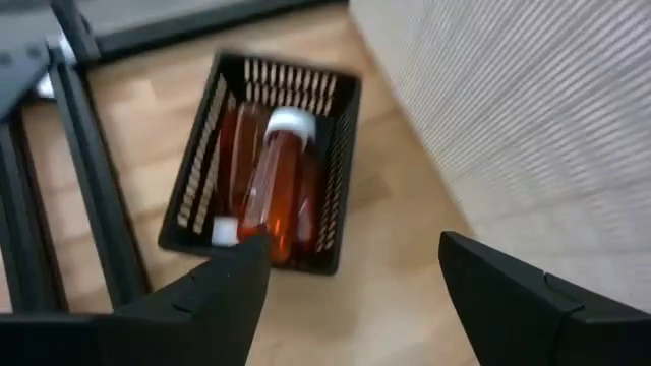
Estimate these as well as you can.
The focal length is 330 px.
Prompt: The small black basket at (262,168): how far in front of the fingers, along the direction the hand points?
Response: Still 11.5 centimetres.

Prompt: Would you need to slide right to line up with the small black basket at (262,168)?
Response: no

